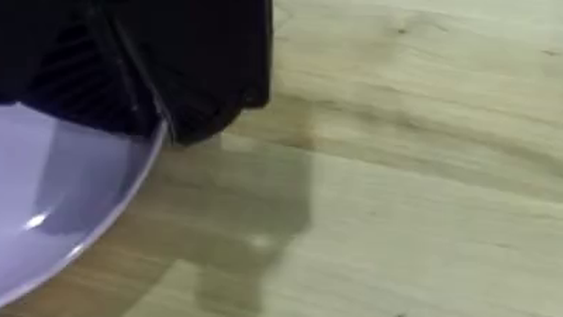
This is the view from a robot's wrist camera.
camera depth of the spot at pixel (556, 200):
20 cm.
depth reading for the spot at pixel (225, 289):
18 cm.
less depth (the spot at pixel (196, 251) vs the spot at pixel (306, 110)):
The spot at pixel (196, 251).
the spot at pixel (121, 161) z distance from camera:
20 cm.
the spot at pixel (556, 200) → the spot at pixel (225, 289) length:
13 cm.
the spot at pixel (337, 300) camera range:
18 cm.
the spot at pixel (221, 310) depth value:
18 cm.
